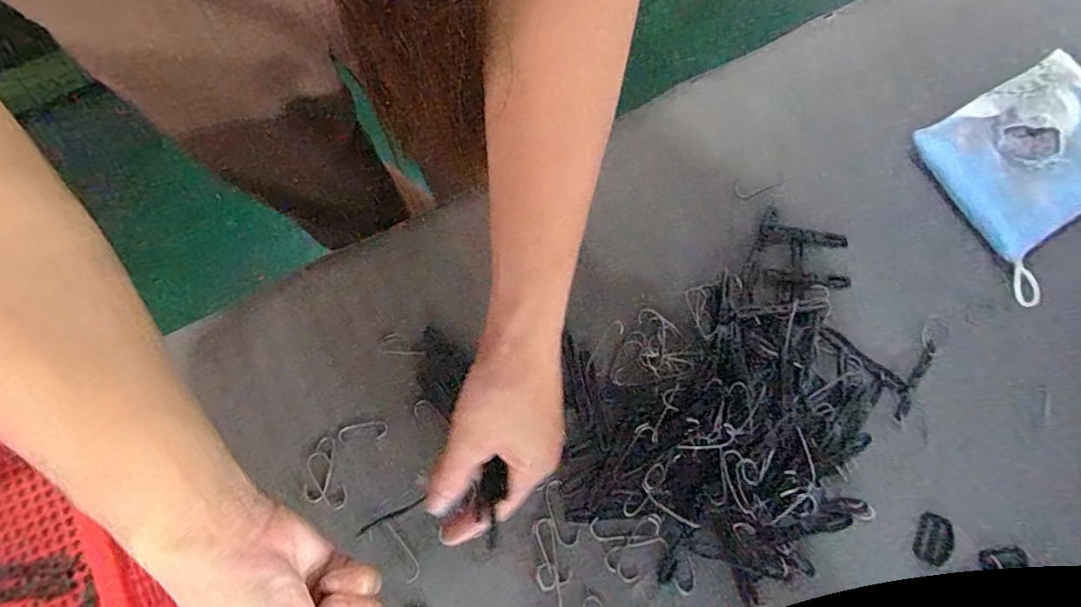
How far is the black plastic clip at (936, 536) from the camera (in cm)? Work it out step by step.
Edges: (934, 513), (934, 567)
Actual span: about 3.7 cm
Span in pixels = 567 - 513 = 54 px
Focal length: about 540 px
Distance from the camera = focal length * actual span / span in pixels = 540 * 3.7 / 54 = 37.0 cm
